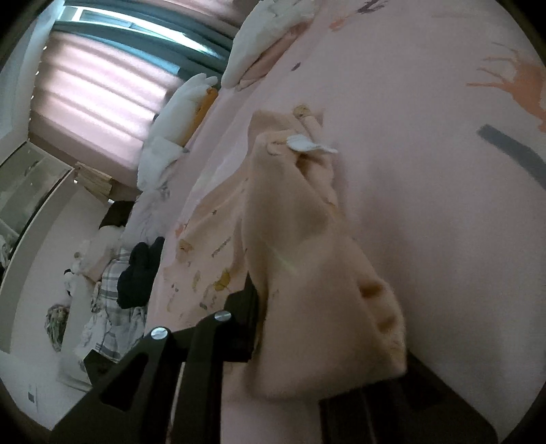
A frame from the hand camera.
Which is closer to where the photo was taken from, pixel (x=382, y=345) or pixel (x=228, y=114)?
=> pixel (x=382, y=345)
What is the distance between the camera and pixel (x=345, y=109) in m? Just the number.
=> 0.141
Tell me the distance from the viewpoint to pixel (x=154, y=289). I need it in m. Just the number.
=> 0.585
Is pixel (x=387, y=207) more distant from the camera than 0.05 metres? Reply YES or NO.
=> YES
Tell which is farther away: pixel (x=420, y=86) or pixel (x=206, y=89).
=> pixel (x=206, y=89)
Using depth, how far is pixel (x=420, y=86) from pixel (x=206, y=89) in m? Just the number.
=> 0.770
